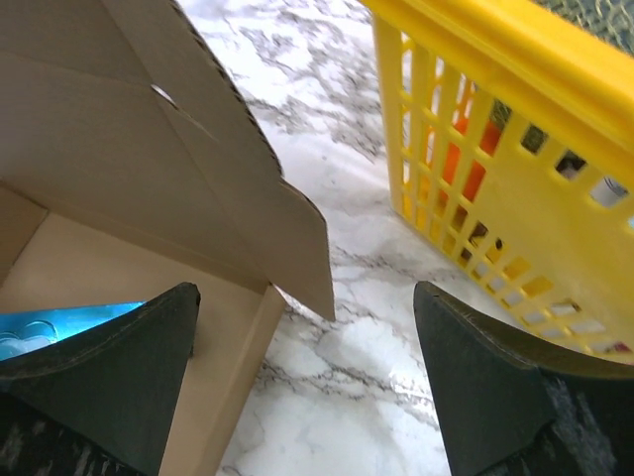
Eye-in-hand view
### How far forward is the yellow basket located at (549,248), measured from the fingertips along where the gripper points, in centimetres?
about 3.5 cm

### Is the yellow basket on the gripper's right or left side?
right

